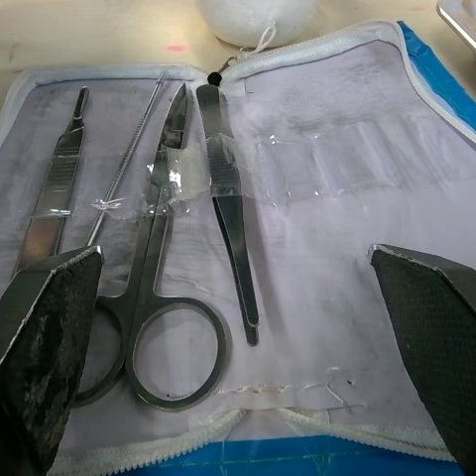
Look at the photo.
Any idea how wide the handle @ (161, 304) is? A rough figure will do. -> I'd estimate 2 centimetres.
